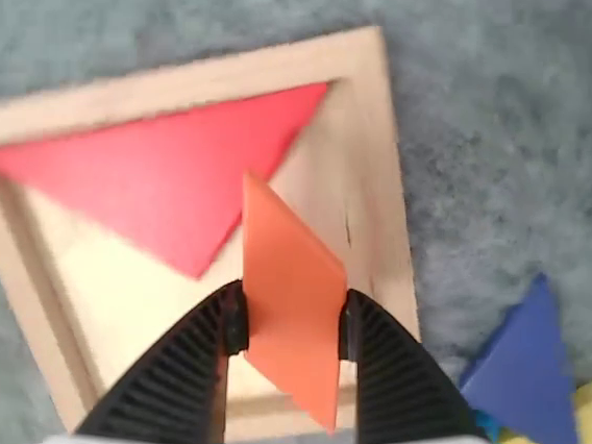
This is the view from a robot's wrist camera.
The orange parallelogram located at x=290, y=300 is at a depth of 11.7 cm.
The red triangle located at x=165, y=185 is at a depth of 12.9 cm.
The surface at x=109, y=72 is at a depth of 13.2 cm.
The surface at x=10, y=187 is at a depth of 14.1 cm.
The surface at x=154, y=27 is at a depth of 12.5 cm.
